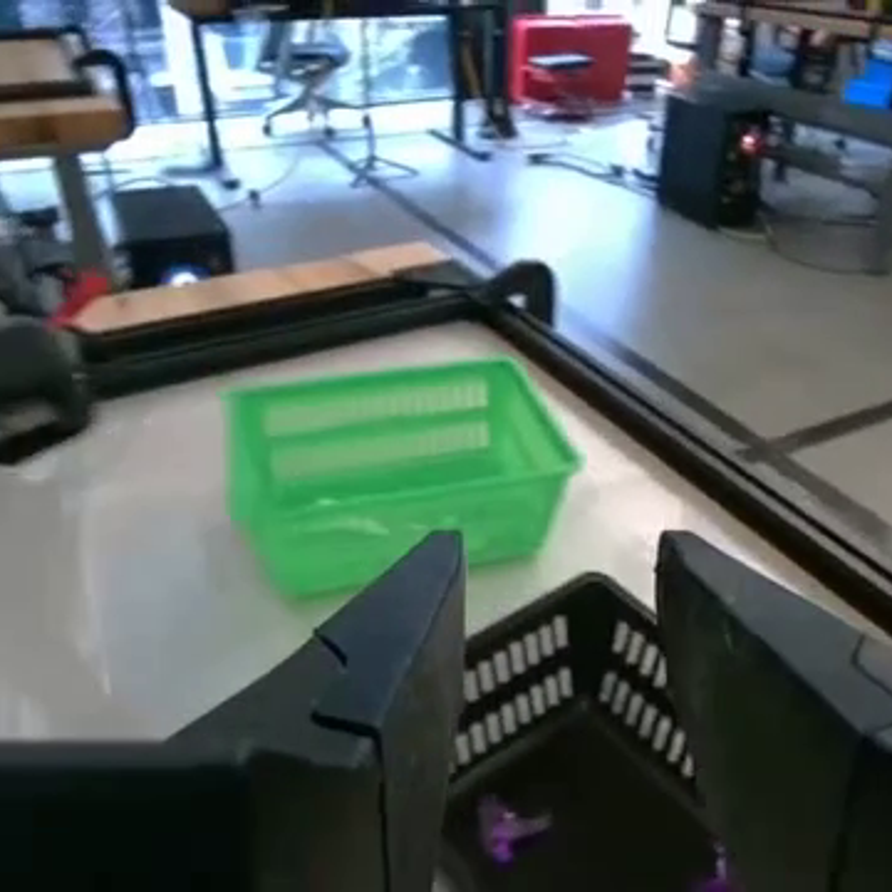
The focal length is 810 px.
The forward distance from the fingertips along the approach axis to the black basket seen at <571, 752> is 13.9 cm.
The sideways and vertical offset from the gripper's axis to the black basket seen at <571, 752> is 1.4 cm to the right and 15.4 cm down.
